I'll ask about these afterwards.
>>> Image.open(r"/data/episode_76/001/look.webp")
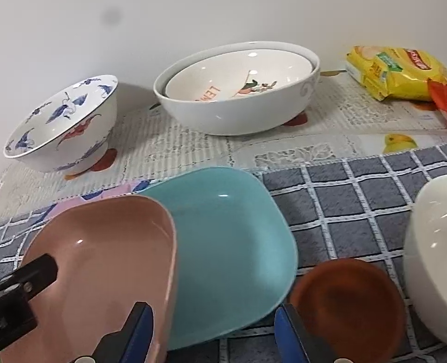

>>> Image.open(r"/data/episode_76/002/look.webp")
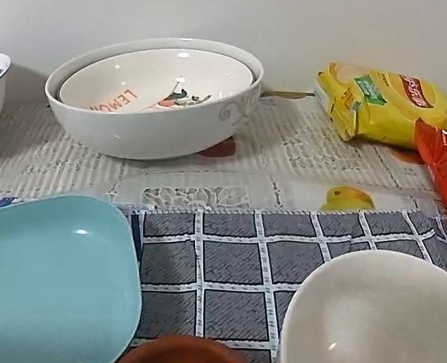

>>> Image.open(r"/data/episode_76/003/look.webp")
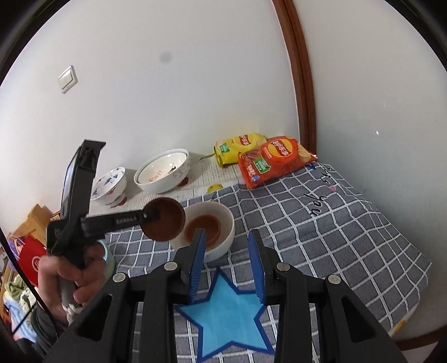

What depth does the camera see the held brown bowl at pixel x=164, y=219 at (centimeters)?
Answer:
25.2 centimeters
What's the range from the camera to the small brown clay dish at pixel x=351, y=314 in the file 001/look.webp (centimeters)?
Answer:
14.5 centimeters
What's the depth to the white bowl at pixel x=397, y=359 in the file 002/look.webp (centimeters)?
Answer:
17.0 centimeters
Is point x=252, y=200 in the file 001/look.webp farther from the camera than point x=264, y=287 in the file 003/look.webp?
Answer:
yep
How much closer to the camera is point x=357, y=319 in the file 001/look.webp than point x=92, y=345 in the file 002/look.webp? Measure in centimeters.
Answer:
4.9 centimeters
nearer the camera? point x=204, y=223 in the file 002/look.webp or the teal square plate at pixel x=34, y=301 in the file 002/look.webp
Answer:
the teal square plate at pixel x=34, y=301 in the file 002/look.webp
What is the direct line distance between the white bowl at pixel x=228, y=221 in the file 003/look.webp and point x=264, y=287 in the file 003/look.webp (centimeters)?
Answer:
23.8 centimeters
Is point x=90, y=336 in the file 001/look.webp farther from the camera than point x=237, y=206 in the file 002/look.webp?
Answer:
nope
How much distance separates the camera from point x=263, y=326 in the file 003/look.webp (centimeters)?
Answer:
18.7 centimeters
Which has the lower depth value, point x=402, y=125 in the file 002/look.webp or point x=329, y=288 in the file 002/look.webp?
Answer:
point x=329, y=288 in the file 002/look.webp
